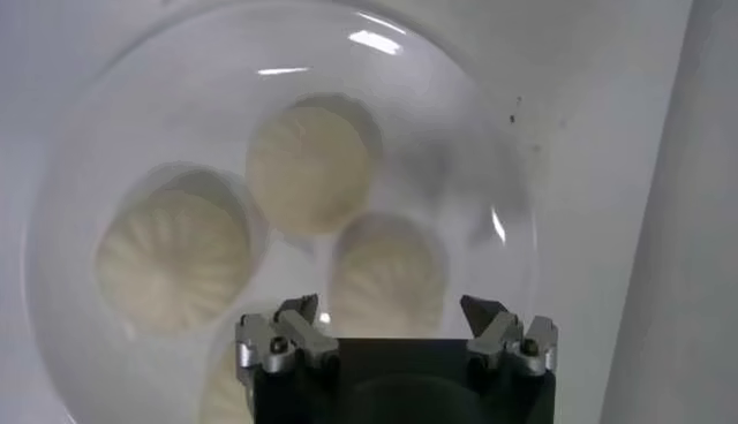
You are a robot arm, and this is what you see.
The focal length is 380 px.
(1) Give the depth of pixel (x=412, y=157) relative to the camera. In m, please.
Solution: 0.271 m
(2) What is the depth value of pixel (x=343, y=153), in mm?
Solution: 259 mm
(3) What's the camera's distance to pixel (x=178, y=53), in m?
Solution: 0.220 m
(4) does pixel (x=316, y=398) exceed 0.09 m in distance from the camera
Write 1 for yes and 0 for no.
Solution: 1
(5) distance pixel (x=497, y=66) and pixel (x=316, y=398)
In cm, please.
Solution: 27.0 cm
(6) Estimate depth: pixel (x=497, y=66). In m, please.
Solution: 0.294 m
